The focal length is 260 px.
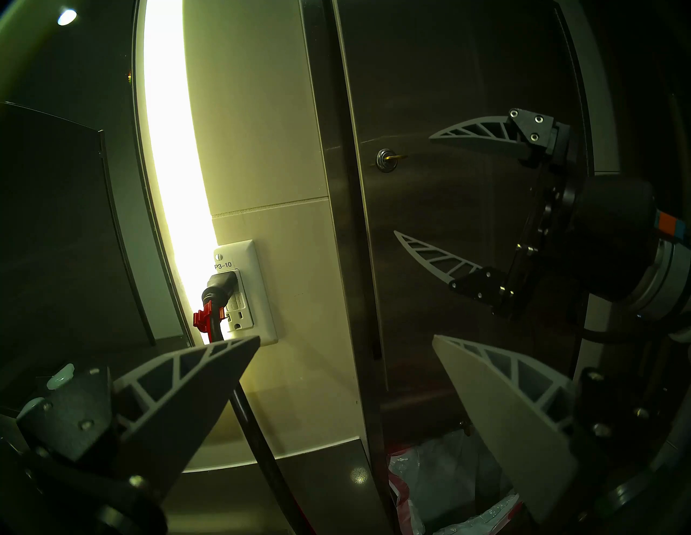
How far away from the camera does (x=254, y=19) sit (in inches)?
8.60

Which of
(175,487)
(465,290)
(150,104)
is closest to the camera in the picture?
(465,290)

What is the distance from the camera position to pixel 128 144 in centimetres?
17.9

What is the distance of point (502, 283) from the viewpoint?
0.546 feet

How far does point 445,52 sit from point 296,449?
537 mm

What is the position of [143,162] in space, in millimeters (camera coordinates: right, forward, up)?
(-161, 185, 86)

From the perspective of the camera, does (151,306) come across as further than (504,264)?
No

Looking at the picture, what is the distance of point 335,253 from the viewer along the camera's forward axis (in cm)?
29.0

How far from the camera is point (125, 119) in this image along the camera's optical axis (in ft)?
0.57

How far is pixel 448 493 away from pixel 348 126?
763 mm

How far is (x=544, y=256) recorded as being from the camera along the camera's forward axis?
152 mm

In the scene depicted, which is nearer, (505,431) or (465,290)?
(505,431)

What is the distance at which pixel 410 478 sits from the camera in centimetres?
49.0

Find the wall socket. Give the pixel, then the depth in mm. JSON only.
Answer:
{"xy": [239, 295], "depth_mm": 273}

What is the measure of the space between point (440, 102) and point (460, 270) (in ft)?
0.69

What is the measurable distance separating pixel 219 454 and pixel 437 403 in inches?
13.85

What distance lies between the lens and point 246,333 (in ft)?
0.93

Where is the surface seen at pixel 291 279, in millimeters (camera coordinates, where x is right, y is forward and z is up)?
(-59, 287, -12)
